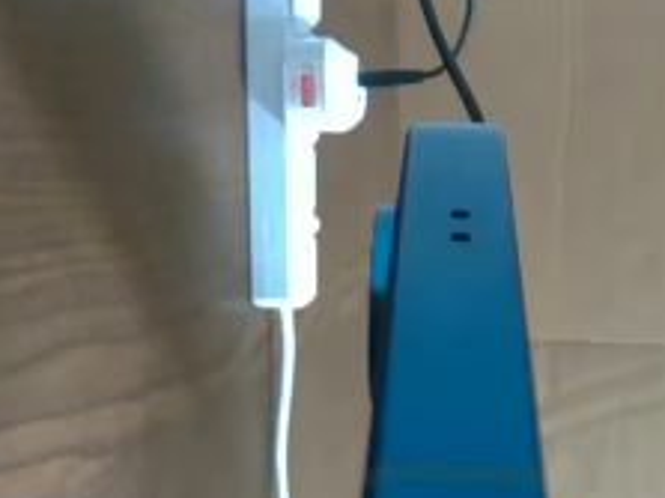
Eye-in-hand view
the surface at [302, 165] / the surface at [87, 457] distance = 0.254 m
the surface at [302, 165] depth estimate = 0.585 m
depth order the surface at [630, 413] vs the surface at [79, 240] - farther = The surface at [630, 413]
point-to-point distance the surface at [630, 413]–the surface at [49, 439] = 0.750 m
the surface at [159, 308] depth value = 0.451 m
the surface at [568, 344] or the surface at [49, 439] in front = The surface at [49, 439]
